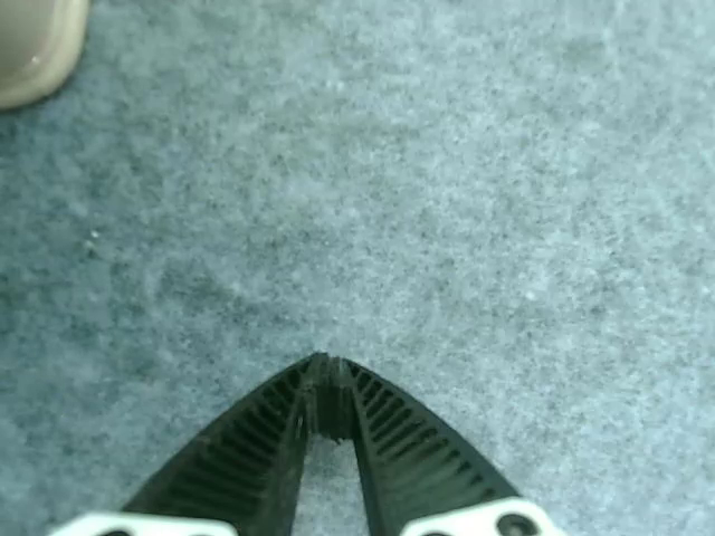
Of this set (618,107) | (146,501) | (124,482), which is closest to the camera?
(146,501)

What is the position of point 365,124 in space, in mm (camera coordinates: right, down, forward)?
(-1, -37, 130)

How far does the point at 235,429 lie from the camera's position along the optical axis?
9.5 centimetres

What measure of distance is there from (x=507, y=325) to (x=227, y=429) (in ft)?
0.25

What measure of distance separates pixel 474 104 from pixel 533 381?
2.95 inches

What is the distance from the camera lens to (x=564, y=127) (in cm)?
13.7

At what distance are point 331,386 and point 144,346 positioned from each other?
48mm

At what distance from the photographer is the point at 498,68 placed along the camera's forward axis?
13.5 cm

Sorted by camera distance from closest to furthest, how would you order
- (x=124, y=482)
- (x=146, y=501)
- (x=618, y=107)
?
(x=146, y=501) → (x=124, y=482) → (x=618, y=107)

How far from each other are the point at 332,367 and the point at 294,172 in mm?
50

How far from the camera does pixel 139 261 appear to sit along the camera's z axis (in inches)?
4.79

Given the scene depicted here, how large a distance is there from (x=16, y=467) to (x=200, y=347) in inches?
1.92

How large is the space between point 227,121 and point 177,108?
1.2 cm

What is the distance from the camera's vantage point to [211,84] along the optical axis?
12.6 cm

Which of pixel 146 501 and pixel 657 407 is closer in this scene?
pixel 146 501

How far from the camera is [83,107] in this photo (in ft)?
0.40

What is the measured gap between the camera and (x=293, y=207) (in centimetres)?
12.7

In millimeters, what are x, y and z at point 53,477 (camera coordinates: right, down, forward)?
(-73, 48, 116)

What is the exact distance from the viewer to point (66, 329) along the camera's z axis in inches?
4.68

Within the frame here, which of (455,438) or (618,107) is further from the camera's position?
(618,107)

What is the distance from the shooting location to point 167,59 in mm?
125

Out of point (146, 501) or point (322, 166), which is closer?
point (146, 501)

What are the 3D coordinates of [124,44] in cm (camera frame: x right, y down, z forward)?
(-5.9, -5.5, 12.3)
